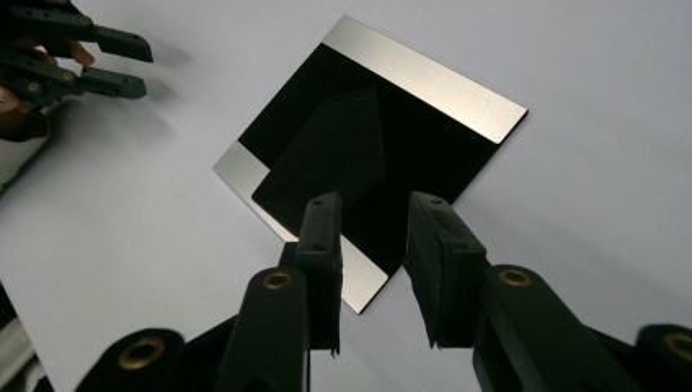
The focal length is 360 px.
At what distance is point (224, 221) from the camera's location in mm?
260

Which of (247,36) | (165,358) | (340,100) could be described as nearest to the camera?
(165,358)

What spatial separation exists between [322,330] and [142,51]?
31.9 cm

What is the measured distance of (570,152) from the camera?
202 millimetres

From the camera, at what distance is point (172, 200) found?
28.1cm

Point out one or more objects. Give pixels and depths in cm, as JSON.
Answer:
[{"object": "dimmer dark rectangle", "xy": [327, 154], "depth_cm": 24.6}]

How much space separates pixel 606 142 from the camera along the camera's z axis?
0.650 feet

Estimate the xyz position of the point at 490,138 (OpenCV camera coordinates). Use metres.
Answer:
(0.088, -0.035, 0.215)

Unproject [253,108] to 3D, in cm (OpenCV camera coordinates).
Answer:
(-7.3, -6.9, 28.3)

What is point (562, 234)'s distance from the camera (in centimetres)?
19.2

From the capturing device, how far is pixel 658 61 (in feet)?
0.663

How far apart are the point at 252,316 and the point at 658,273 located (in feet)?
0.676

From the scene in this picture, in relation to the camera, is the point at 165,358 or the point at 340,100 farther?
the point at 340,100

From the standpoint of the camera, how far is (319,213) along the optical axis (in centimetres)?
9.5

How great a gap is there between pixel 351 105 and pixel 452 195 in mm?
95

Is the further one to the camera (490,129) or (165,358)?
(490,129)

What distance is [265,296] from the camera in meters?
0.066

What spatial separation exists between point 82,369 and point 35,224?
0.487 feet
